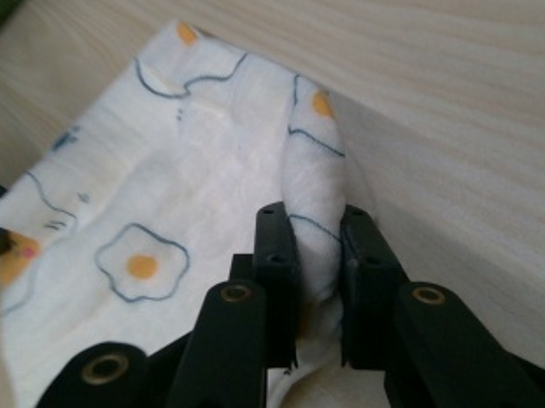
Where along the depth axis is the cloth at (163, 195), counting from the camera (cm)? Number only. 13.7
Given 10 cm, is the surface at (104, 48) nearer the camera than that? No.
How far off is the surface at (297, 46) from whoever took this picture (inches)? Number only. 6.0
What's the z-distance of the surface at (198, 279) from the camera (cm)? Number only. 11.4
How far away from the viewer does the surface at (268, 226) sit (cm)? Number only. 8.8
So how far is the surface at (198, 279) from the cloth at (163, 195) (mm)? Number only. 39
